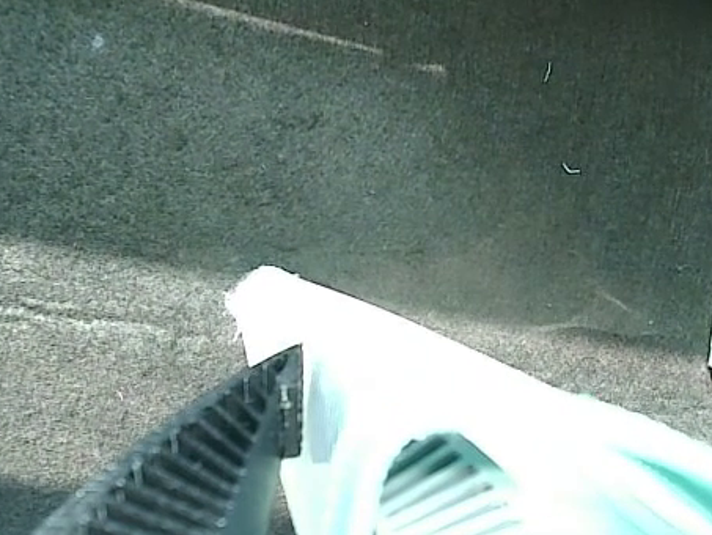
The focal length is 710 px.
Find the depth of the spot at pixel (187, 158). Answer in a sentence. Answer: By my estimate, the spot at pixel (187, 158) is 8.7 inches from the camera.
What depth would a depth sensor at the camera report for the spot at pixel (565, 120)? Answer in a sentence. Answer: Along the camera's viewing axis, the spot at pixel (565, 120) is 9.3 inches out.
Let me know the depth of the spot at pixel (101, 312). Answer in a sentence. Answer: The range from the camera to the spot at pixel (101, 312) is 8.9 inches.
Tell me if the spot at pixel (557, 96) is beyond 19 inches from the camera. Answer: No.
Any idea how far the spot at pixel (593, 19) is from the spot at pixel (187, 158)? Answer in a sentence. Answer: The segment joining the spot at pixel (593, 19) and the spot at pixel (187, 158) has a length of 5.4 inches.
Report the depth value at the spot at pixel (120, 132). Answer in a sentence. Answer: The spot at pixel (120, 132) lies at roughly 8.5 inches from the camera.
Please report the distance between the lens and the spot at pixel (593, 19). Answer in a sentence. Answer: In camera coordinates, the spot at pixel (593, 19) has a depth of 9.1 inches.
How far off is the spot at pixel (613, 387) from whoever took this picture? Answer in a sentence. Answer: The distance between the lens and the spot at pixel (613, 387) is 10.2 inches.
